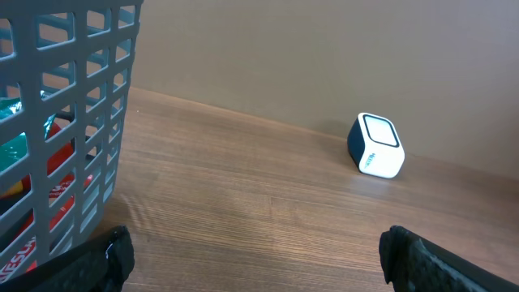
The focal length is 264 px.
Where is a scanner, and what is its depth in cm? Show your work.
Pixel: (377, 144)
Opposite edges: (346, 138), (404, 152)
Size in the image = √((404 - 346)² + (152 - 138)²) = 60 px
True size ≈ 12.2 cm
Distance = focal length × true size / size in the image = 264 × 12.2 / 60 = 53.7 cm
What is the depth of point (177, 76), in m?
0.592
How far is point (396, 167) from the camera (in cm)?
52.9
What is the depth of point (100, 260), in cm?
7.6
